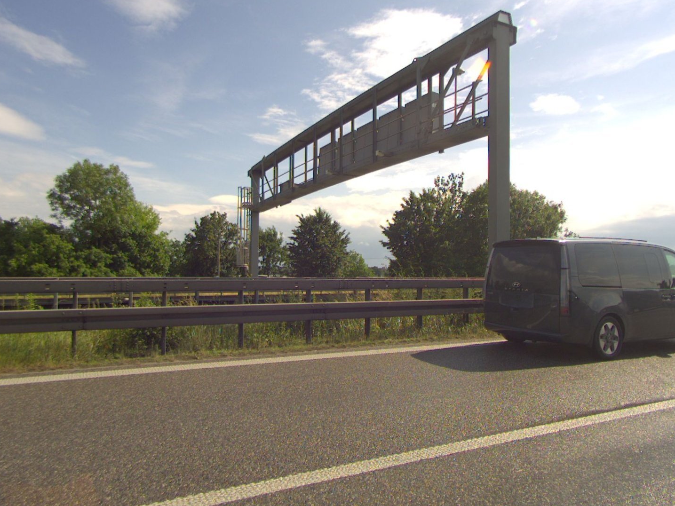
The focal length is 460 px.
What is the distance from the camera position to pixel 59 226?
28736 mm

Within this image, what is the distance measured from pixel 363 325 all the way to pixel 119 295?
16.7 ft

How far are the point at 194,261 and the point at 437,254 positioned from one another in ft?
75.2

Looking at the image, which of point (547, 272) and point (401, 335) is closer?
point (547, 272)

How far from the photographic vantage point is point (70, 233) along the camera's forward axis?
3241cm

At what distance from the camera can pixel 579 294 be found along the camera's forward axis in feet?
24.4

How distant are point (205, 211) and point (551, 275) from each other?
1647 inches

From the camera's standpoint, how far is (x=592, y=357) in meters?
7.53

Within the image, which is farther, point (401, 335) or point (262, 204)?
point (262, 204)

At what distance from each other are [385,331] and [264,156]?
20.0 m

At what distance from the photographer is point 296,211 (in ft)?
153

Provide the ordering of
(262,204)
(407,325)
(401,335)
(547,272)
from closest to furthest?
(547,272) → (401,335) → (407,325) → (262,204)

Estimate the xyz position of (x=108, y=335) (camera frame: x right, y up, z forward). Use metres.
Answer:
(-3.93, -1.35, 7.73)

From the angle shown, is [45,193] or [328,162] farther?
[45,193]

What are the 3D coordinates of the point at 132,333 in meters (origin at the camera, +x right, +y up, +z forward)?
(-3.49, -1.32, 7.70)

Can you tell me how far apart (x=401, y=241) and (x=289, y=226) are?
449 inches

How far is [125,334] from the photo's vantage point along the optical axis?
309 inches

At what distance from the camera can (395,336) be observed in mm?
9025

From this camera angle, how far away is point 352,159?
18.4 metres

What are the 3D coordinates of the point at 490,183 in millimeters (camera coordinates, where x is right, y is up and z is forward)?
(4018, 1761, 12491)

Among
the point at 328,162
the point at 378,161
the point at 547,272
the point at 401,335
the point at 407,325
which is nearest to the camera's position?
the point at 547,272

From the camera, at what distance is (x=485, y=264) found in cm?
830

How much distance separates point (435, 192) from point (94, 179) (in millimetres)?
28352
